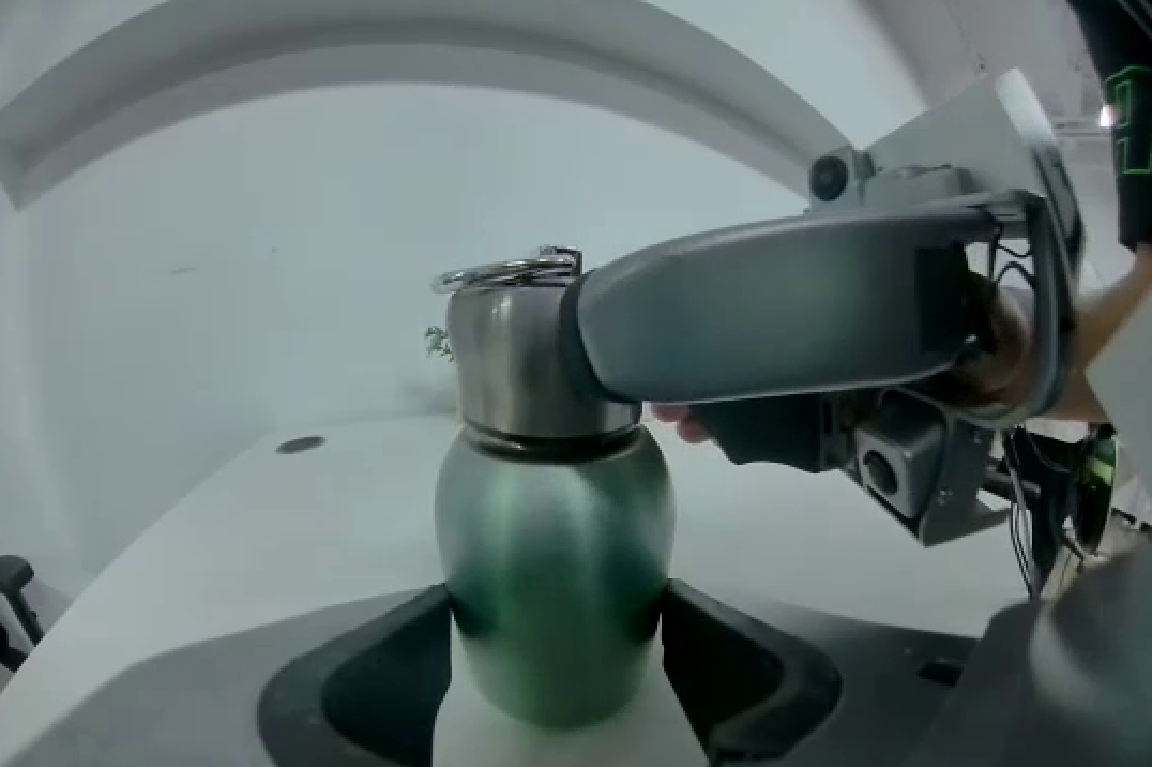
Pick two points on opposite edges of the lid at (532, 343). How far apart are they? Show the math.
Physical span: about 3.7 cm
Endpoints: (511, 260), (557, 438)
Span in the image = sqrt((557 - 511)^2 + (438 - 260)^2) = 184 px
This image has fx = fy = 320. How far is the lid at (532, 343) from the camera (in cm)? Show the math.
Distance = focal length * physical span / span in the image = 320 * 3.7 / 184 = 6.4 cm
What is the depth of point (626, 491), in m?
0.07
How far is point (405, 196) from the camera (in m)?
0.41
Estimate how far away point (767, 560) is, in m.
0.19
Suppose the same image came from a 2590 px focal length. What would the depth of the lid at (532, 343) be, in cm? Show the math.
Distance = focal length * physical span / span in the image = 2590 * 3.7 / 184 = 52.1 cm
